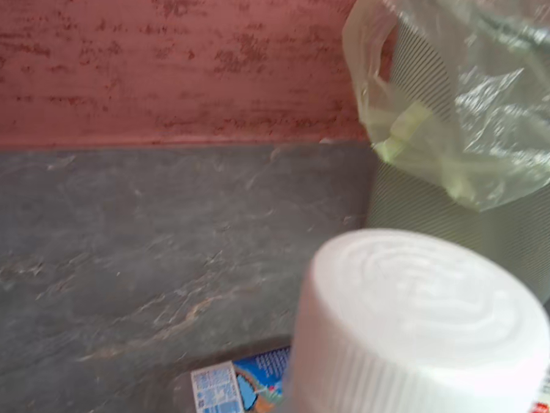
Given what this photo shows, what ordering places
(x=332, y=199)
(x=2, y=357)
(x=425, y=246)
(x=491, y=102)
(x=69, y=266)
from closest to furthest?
(x=425, y=246), (x=491, y=102), (x=2, y=357), (x=69, y=266), (x=332, y=199)

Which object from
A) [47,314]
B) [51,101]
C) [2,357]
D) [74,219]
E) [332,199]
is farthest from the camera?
[51,101]

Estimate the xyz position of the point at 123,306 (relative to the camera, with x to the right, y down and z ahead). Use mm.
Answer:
(-142, 92, 418)

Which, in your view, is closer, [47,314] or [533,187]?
[533,187]

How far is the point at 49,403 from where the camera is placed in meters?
0.351

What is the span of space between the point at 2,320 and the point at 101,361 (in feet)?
0.338

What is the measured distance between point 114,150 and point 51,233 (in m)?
0.152

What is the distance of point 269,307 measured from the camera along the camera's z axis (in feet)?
1.378

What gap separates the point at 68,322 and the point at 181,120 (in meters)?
0.313

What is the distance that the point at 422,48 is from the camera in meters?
0.277

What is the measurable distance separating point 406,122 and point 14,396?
0.366 meters

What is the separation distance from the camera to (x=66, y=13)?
0.526 meters

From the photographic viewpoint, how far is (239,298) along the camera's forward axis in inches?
16.79

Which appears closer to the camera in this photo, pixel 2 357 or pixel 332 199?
pixel 2 357

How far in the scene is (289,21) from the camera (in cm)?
55.3

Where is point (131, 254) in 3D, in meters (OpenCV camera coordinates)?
(-0.149, 0.050, 0.467)

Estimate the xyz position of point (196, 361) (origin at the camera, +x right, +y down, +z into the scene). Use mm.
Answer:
(-67, 130, 377)

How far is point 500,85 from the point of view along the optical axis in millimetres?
223

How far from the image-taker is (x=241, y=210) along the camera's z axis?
523 millimetres

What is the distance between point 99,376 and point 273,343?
14.8cm

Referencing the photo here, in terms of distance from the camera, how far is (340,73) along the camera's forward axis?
0.606 meters

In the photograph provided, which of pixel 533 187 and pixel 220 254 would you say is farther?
pixel 220 254

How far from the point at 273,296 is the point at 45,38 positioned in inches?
15.43
